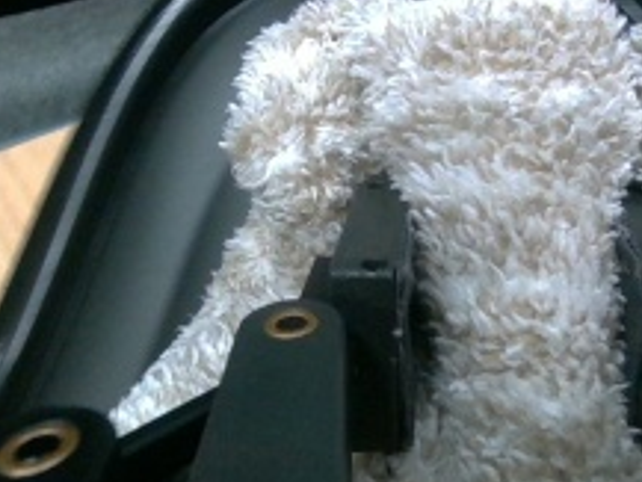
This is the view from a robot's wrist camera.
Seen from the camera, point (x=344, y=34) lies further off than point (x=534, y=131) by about 3.5 cm.
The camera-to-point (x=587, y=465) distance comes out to 8.4 cm.
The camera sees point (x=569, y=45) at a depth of 10.4 cm.
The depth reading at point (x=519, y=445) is 8.6 cm.
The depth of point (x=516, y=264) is 9.1 cm.
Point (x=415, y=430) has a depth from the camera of 9.2 cm.
